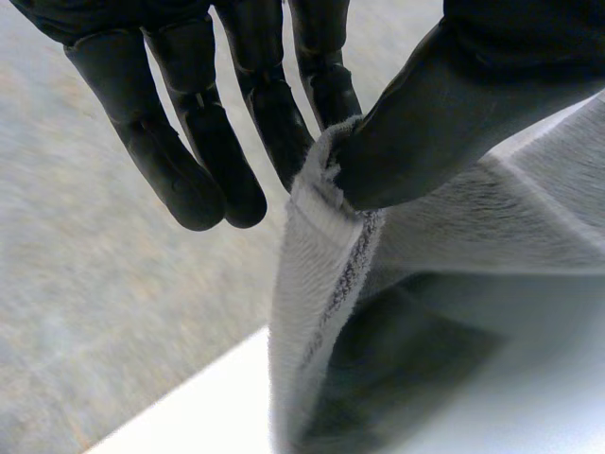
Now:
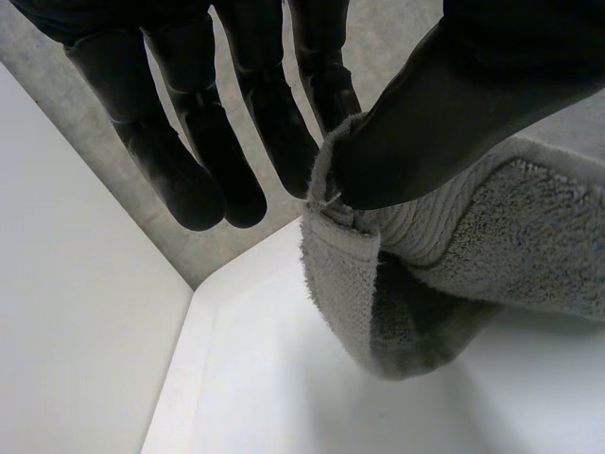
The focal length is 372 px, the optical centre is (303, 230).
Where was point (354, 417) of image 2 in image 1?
out of view
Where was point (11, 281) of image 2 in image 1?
out of view
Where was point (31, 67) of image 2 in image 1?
out of view
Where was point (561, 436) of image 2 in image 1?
out of view
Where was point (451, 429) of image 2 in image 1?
out of view
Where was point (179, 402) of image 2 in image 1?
out of view
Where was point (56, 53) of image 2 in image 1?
out of view
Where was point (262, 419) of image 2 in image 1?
out of view
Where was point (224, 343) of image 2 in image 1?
out of view
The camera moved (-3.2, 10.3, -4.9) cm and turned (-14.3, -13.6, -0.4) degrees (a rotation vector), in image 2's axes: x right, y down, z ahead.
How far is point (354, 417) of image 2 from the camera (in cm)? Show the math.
Match in image 1: out of view, so can't triangulate
Depth by eye ≈ 24.5 cm
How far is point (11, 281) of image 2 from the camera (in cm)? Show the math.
Match in image 1: out of view, so can't triangulate
Depth by eye ≈ 33.5 cm
